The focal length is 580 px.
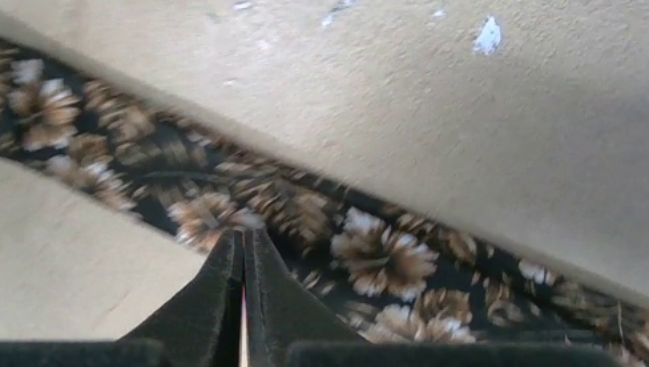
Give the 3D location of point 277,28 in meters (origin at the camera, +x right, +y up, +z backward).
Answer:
(-0.011, 0.035, -0.131)

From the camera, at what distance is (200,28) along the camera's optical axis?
0.14 metres

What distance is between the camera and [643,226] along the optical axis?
0.14m

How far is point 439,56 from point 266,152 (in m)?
0.05

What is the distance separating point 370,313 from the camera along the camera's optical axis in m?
0.15

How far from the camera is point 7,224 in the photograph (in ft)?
0.62

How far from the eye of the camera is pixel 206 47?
0.451 ft

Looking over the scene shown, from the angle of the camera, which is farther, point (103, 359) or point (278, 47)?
point (278, 47)

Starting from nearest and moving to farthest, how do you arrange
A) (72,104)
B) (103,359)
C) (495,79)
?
(103,359), (495,79), (72,104)

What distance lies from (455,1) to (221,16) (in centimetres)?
5.2

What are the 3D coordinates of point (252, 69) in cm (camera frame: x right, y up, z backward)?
(-1.8, 2.7, -13.8)

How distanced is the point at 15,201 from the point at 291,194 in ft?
0.33

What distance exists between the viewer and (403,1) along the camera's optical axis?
12.2 cm

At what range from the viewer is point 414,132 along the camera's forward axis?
0.14m

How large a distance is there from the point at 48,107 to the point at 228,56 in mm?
52

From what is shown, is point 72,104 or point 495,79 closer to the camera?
point 495,79

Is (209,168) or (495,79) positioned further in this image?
(209,168)

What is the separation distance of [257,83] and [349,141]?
26mm

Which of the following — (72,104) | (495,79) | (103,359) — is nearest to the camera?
(103,359)

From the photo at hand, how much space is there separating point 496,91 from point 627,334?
65 mm

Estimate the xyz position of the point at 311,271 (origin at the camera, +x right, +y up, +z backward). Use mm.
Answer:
(-4, -22, -148)

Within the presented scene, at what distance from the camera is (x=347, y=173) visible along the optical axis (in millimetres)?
146

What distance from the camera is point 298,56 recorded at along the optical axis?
0.13m
